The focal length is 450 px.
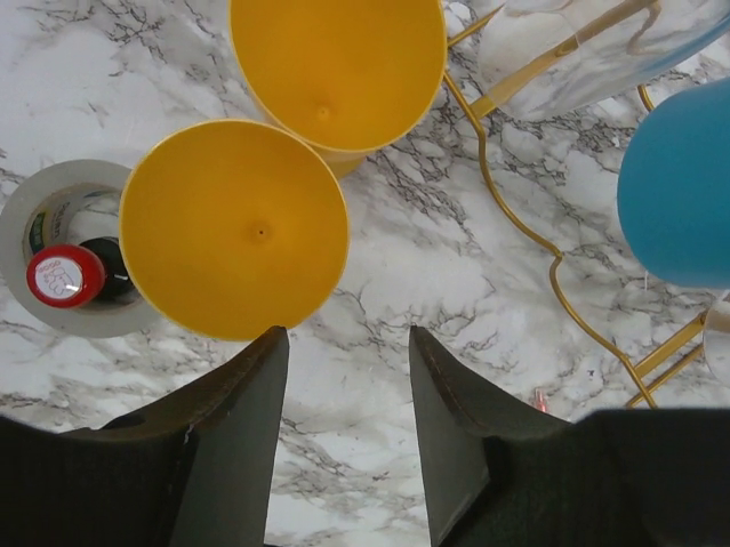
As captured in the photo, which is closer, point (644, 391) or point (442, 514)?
point (442, 514)

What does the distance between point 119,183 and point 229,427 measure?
23.5cm

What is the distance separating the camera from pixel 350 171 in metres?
0.33

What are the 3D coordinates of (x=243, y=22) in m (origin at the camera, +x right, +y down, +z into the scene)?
(-0.046, -0.095, 0.169)

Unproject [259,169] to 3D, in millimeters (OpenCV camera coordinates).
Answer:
(-45, -44, 191)

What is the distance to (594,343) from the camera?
0.38m

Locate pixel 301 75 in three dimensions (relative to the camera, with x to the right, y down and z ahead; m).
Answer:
(-0.036, -0.111, 0.252)

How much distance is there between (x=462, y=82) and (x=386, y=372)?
23.1 cm

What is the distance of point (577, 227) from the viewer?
0.37m

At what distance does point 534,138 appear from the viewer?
354mm

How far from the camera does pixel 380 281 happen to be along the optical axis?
34.5 cm

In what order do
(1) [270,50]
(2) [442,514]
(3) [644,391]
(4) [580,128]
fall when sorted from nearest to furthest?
(2) [442,514]
(1) [270,50]
(4) [580,128]
(3) [644,391]

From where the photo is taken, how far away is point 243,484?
9.4 cm

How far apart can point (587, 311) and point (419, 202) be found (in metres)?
0.17

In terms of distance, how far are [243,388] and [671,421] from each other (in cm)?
7.9

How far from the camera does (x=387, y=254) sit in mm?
344

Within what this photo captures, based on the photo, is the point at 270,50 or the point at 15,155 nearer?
the point at 270,50

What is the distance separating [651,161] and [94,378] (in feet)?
1.18

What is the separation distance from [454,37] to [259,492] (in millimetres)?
338

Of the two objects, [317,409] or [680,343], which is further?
[680,343]

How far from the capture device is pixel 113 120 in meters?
0.31

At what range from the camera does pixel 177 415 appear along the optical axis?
3.03 inches

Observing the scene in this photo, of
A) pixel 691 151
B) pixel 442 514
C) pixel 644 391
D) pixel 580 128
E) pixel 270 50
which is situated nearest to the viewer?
pixel 442 514
